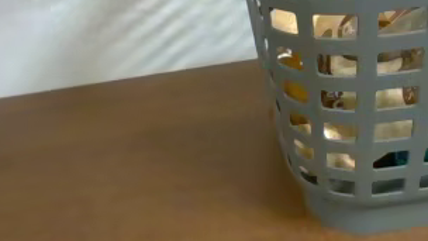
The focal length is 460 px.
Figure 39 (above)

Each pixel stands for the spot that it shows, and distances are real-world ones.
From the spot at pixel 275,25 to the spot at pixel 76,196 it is 261 mm.
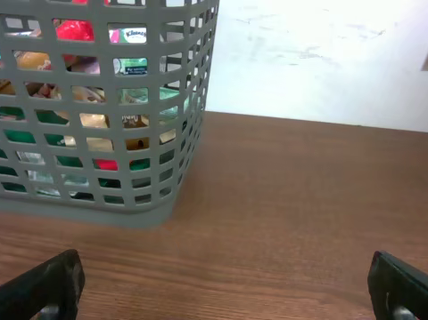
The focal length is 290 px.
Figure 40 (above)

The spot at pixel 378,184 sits 427 mm from the camera.
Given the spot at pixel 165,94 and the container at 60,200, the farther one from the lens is the container at 60,200.
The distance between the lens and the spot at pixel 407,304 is 74 mm.
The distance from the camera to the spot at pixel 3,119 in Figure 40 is 249 mm.
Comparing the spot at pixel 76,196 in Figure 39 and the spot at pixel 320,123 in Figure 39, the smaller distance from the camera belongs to the spot at pixel 320,123 in Figure 39.
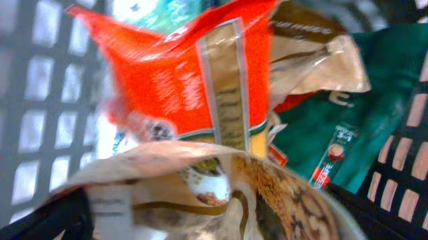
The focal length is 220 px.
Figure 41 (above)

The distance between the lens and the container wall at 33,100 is 146 mm.
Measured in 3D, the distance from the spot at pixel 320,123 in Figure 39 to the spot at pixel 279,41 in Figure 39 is 55 mm.
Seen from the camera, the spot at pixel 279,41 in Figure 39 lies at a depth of 250 mm.
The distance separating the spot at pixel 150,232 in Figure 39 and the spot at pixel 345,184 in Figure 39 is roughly 158 mm.
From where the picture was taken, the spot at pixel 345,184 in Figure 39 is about 304 mm away.
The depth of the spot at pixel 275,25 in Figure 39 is 249 mm.
